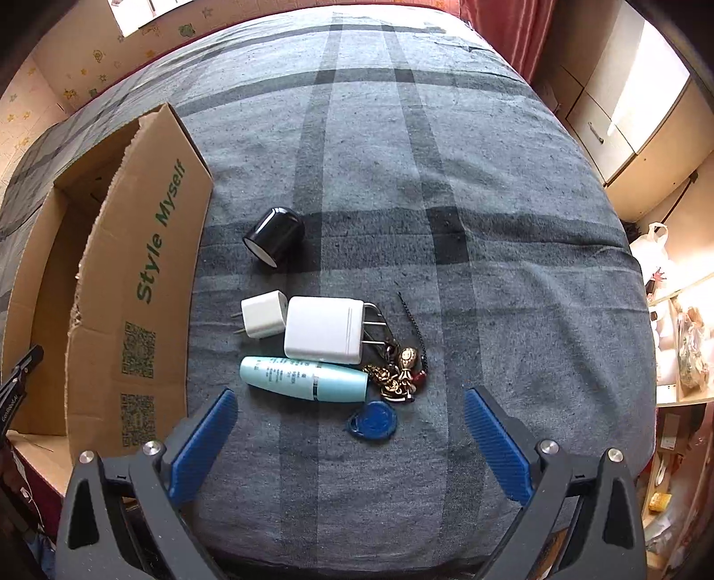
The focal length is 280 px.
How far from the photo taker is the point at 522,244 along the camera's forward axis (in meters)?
0.201

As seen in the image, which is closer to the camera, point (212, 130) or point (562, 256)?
point (562, 256)

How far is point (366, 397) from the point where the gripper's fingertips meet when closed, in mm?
57

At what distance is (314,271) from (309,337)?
56mm

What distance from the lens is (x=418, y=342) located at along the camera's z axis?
0.620ft

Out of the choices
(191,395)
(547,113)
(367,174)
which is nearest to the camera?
(191,395)

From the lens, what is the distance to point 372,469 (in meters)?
0.163

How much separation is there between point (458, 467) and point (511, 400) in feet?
0.200

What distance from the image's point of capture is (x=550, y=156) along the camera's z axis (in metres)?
0.225

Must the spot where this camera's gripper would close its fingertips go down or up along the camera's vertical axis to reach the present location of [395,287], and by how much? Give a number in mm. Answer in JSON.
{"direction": "up", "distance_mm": 53}

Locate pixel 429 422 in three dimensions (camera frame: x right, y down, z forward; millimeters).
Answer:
(53, 77, 171)

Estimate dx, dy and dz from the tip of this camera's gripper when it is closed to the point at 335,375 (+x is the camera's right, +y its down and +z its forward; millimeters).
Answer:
(-11, 5, 40)

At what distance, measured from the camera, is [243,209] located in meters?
0.229

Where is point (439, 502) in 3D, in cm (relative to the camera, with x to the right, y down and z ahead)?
(6.2, 13.6, 15.1)

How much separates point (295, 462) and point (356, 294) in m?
0.129

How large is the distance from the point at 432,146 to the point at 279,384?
0.859 feet

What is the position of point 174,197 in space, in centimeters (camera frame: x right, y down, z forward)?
(-14.4, -9.1, 17.5)

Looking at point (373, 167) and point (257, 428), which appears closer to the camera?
point (257, 428)

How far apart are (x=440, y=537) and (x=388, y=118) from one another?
403mm

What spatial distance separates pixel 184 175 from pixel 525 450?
283 mm

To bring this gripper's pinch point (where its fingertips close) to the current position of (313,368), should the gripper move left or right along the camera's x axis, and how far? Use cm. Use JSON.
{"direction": "left", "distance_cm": 2.6}

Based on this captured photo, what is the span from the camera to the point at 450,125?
0.819 feet

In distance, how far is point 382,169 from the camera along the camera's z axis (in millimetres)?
230

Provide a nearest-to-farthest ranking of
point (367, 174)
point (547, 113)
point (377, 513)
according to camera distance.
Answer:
point (377, 513), point (367, 174), point (547, 113)

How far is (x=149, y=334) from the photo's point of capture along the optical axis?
0.482 ft

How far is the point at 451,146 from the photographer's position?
238 mm

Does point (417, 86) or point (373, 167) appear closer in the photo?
point (373, 167)
